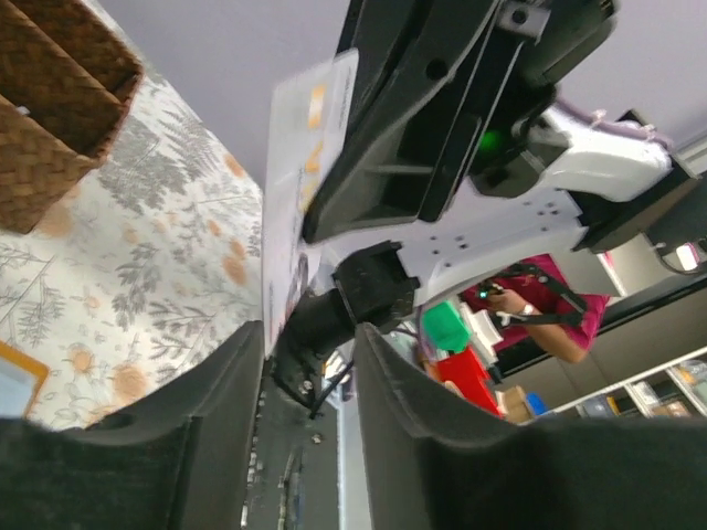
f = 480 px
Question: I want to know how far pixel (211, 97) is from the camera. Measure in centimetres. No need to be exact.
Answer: Approximately 70 cm.

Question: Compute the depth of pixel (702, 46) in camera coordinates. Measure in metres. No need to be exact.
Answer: Approximately 0.72 m.

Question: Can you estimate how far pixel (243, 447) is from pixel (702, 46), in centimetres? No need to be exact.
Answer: Approximately 87 cm.

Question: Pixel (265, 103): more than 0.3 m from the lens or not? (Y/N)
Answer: Y.

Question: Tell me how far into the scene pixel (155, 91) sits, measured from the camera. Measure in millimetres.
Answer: Approximately 584 mm.

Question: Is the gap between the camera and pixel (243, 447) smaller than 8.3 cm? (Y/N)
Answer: N.

